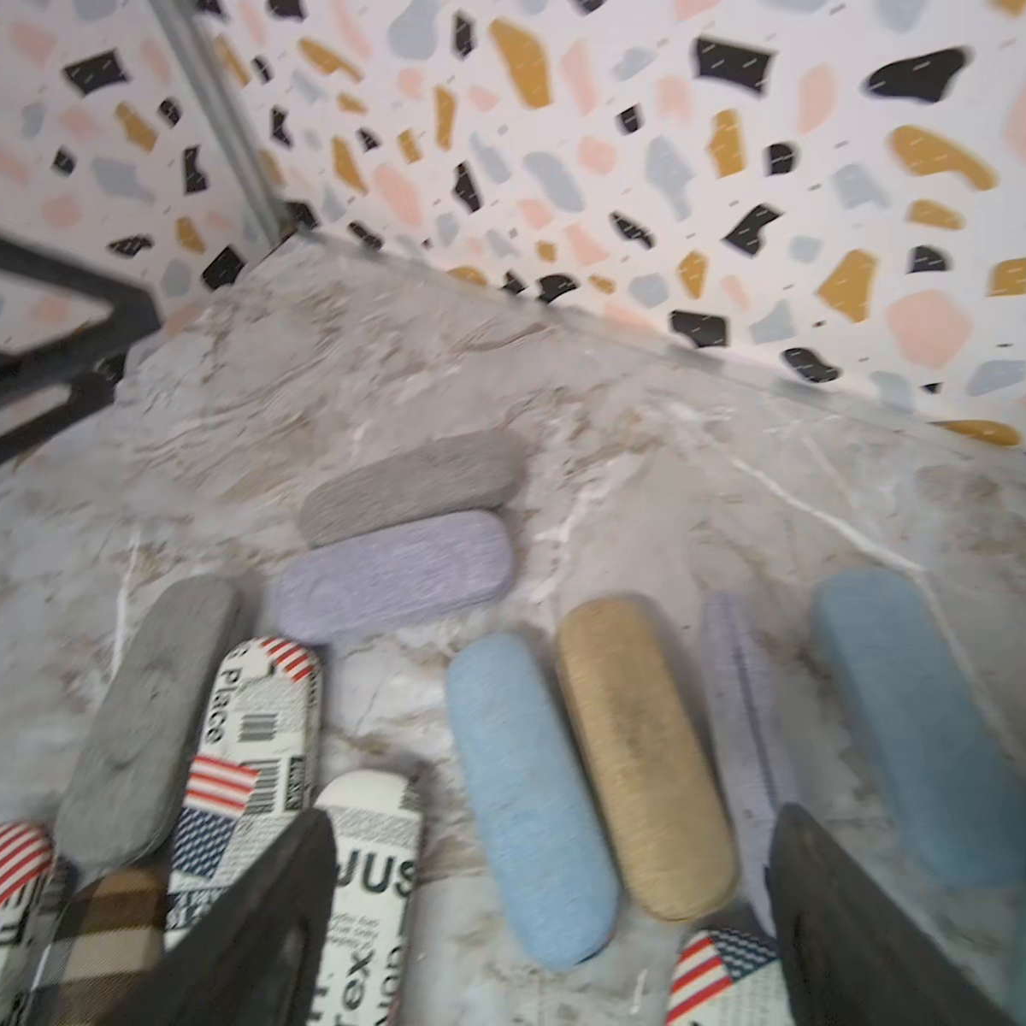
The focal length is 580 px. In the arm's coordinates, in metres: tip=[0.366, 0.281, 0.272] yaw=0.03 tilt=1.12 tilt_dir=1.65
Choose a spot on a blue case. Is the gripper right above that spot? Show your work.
Blue case: pixel (527, 785)
Where the gripper would land: (594, 935)
Gap right in the image ≈ -0.033 m
Gap up in the image ≈ 0.060 m
Image right, in the arm's axes = (cos(yaw), sin(yaw)) = (cos(0.03), sin(0.03)) = (1.000, 0.030)
Image up, in the arm's axes = (-sin(yaw), cos(yaw)) = (-0.030, 1.000)
Move = gap right × image right + gap up × image up = -0.033 × (1.000, 0.030) + 0.060 × (-0.030, 1.000) = (-0.035, 0.059) m
Target = tip + move = (0.366, 0.281) + (-0.035, 0.059) = (0.331, 0.340) m
Distance to move = √((-0.035)² + 0.059²) = 0.069 m
Lined up (within 0.02 m)? 0.069 ≥ 0.02, so no
